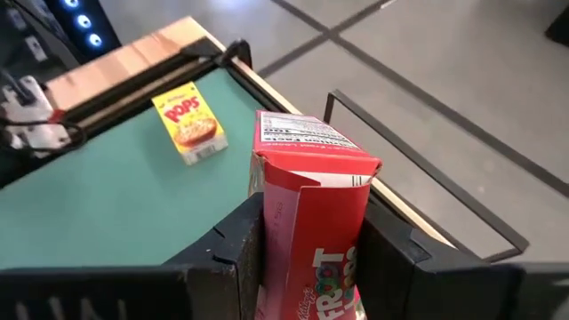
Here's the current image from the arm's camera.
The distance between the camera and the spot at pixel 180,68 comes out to 54.1 cm.
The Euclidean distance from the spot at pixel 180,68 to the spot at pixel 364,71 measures 140.6 cm.
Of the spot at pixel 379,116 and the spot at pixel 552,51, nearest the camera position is the spot at pixel 379,116.
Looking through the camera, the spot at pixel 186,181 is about 43.3 cm away.
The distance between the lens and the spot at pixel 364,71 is 172.5 cm.
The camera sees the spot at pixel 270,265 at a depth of 8.7 cm.
